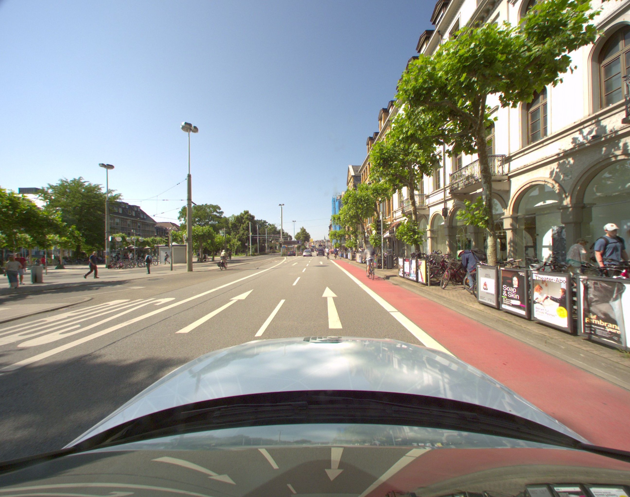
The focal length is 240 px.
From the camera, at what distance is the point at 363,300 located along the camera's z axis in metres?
6.83

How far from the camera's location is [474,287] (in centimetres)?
608

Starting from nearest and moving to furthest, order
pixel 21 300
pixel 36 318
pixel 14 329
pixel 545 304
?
1. pixel 545 304
2. pixel 14 329
3. pixel 36 318
4. pixel 21 300

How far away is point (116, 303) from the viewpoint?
7649 millimetres

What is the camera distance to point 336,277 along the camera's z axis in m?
12.4

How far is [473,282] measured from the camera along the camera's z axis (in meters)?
6.32

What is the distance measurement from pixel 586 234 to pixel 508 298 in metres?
6.85

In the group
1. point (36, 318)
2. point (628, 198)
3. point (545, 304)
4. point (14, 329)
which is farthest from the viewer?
point (628, 198)

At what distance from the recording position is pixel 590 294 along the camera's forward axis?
3510 mm

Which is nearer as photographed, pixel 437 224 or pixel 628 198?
pixel 628 198

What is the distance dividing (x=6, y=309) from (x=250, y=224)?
65.4 metres

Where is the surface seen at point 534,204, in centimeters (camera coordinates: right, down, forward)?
(912, -177, 999)

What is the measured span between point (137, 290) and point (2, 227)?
7316mm

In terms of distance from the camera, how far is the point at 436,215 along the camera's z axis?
17330 millimetres

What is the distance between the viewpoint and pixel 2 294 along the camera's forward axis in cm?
1026

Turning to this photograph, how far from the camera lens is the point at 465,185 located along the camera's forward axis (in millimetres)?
11837

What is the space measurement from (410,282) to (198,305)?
7.77 metres

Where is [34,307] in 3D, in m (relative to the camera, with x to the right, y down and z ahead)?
(-8.72, 1.84, 7.20)

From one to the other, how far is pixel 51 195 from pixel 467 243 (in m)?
62.0

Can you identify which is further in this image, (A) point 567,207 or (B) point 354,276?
(B) point 354,276

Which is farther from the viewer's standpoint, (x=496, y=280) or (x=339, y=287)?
(x=339, y=287)

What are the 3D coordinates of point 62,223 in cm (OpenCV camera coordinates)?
(-1392, -128, 1279)

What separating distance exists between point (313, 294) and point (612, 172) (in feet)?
33.1
